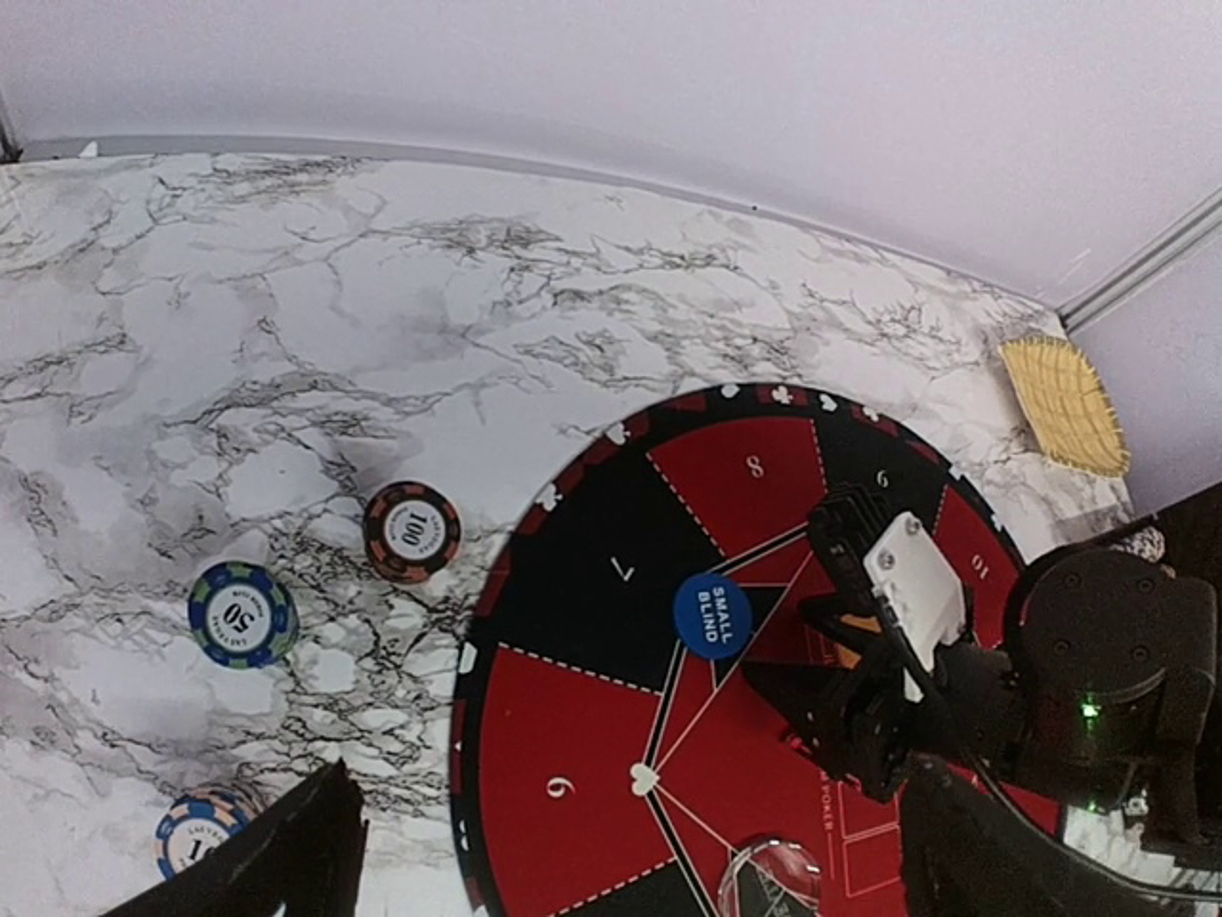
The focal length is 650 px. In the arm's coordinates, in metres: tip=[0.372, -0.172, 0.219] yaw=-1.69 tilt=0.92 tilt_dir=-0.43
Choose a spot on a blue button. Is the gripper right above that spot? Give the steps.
Blue button: at (711, 602)
Spot straight below the gripper: (460, 766)
Offset right in the image ≈ 0.131 m
Offset up in the image ≈ 0.089 m
Image right, in the arm's axes = (cos(yaw), sin(yaw)) = (cos(-1.69), sin(-1.69)) = (-0.119, -0.993)
Image up, in the arm's axes = (-sin(yaw), cos(yaw)) = (0.993, -0.119)
Move = offset right · image right + offset up · image up = 0.131 · (-0.119, -0.993) + 0.089 · (0.993, -0.119) = (0.073, -0.141) m
Target = tip + move = (0.372, -0.172) + (0.073, -0.141) = (0.445, -0.313) m
Distance to move = √(0.073² + (-0.141)²) = 0.159 m
Lined up (within 0.02 m)? 0.159 ≥ 0.02, so no
